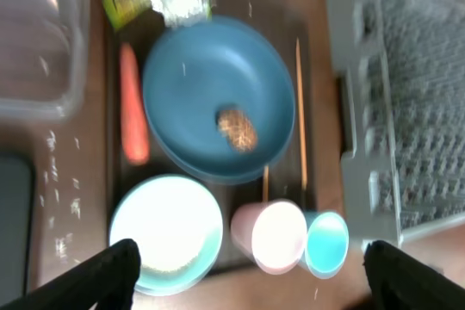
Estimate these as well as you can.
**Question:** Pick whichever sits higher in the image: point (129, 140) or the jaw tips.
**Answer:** point (129, 140)

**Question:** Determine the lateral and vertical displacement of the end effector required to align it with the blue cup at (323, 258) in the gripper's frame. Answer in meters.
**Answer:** right 0.093 meters, down 0.221 meters

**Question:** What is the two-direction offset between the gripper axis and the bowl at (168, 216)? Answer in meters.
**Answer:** left 0.102 meters, down 0.137 meters

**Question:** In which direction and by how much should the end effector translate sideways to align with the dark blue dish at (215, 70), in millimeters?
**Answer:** left 55 millimeters

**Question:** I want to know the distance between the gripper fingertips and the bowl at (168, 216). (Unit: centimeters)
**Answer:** approx. 25.7 centimeters

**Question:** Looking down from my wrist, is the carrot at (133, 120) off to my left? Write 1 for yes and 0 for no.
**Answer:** 1

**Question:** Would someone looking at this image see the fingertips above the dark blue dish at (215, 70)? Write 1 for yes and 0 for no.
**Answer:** 0

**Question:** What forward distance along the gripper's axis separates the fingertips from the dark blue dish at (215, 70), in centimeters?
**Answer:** approx. 33.0 centimeters

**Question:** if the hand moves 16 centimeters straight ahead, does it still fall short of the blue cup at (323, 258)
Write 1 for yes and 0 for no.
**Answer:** 1

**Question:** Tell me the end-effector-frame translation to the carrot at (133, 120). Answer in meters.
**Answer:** left 0.134 meters, down 0.029 meters, forward 0.223 meters

